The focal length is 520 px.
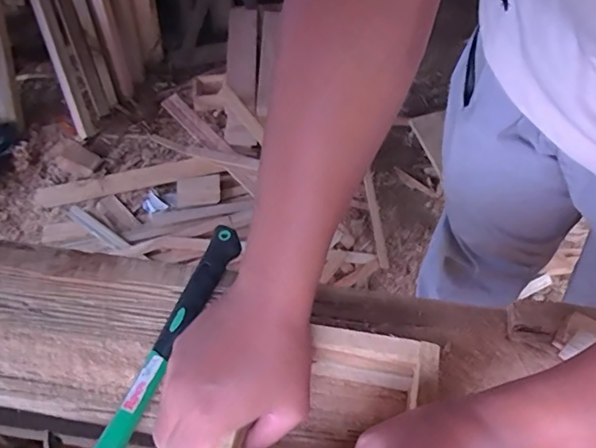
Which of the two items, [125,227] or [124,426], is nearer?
[124,426]

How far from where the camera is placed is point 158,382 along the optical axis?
0.432m

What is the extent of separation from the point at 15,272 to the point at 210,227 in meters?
0.829

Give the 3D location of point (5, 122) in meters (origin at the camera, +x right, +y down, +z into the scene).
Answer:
(-0.843, -0.292, 1.519)

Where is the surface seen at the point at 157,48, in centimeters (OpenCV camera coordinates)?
(-43.9, -54.7, 165.3)

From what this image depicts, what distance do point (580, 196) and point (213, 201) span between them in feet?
3.353

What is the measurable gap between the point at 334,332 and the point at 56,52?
1.444 metres

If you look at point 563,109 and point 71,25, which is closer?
point 563,109

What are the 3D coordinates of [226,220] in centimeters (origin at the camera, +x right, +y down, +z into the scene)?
(-18.7, -0.7, 135.1)

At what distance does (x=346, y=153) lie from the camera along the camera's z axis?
1.129 ft

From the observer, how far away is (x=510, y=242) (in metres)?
0.686

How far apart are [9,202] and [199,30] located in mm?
787

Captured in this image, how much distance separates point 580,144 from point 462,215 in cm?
23.8

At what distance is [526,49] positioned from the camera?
1.571 feet

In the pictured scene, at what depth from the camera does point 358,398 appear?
43.0cm

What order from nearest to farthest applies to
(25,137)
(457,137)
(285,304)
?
1. (285,304)
2. (457,137)
3. (25,137)

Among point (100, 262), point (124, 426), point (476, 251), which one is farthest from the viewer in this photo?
point (476, 251)

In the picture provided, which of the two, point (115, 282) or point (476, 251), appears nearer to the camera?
point (115, 282)

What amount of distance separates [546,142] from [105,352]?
1.521 feet

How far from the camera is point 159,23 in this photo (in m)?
1.645

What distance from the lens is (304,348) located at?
36.1cm

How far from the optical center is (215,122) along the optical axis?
5.174 ft

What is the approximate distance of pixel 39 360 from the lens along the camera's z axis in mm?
458
